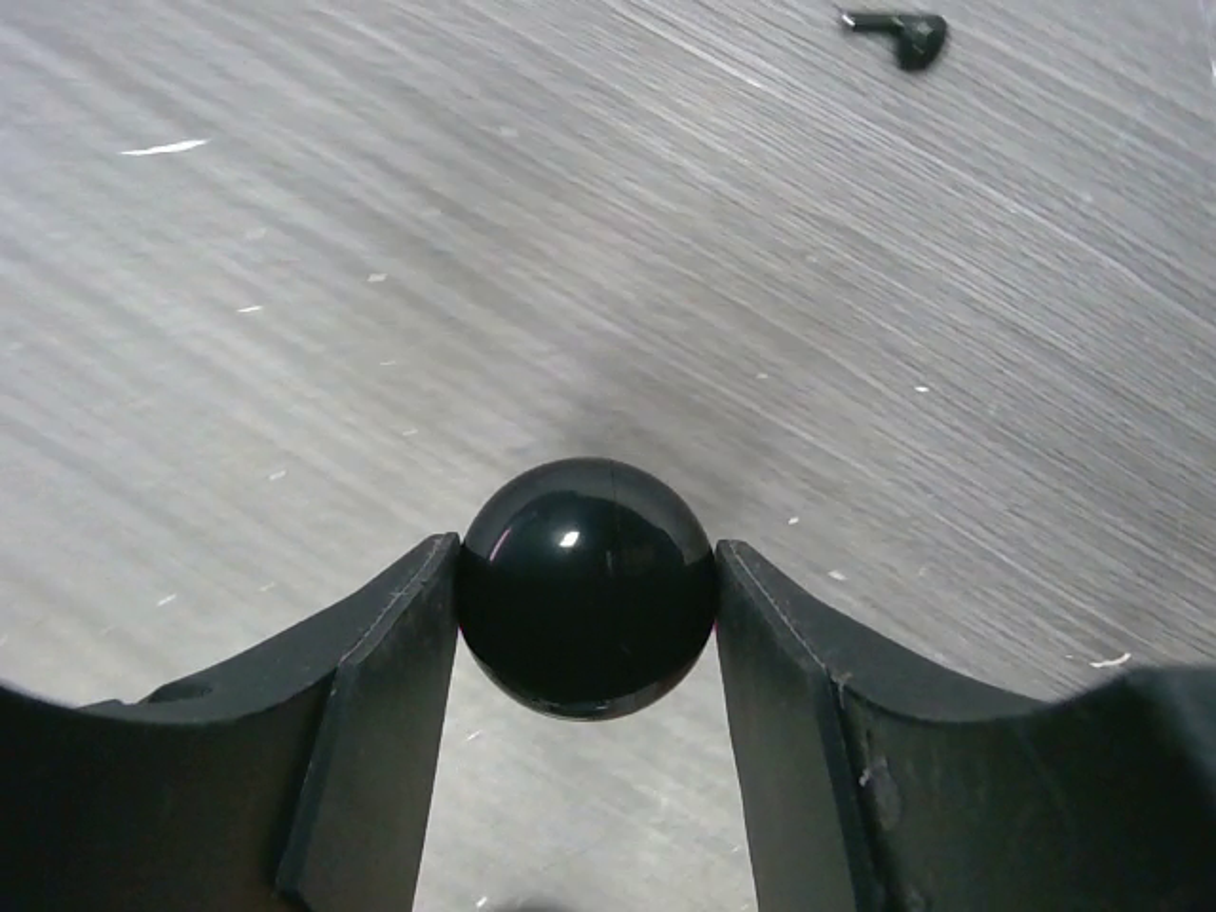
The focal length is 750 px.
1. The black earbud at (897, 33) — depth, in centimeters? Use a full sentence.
The black earbud at (897, 33) has a depth from the camera of 23.6 cm.
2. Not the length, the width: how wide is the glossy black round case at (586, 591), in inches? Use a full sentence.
The real width of the glossy black round case at (586, 591) is roughly 1.9 in.
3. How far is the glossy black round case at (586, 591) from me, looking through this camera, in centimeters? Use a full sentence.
The depth of the glossy black round case at (586, 591) is 12.9 cm.
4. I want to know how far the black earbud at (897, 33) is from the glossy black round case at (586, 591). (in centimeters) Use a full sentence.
Going straight from the black earbud at (897, 33) to the glossy black round case at (586, 591) covers 21.6 cm.
